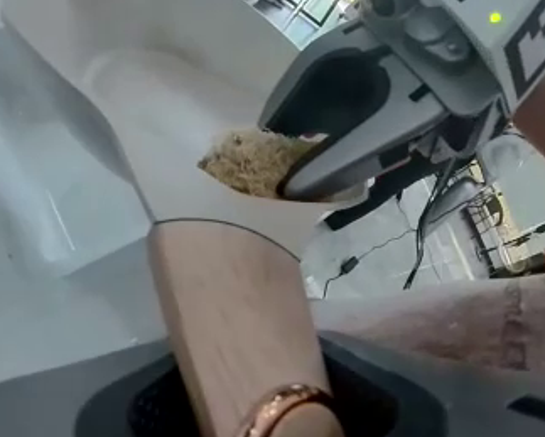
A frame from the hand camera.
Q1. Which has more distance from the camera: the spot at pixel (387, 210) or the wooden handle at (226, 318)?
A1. the spot at pixel (387, 210)

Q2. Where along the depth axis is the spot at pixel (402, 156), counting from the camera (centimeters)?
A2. 13.1 centimeters

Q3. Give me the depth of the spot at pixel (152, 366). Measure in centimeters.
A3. 6.7 centimeters

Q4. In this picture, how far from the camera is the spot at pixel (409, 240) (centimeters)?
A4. 227.2 centimeters

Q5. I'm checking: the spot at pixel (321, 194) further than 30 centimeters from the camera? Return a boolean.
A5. false

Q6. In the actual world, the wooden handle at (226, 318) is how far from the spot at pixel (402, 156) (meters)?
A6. 0.123 meters

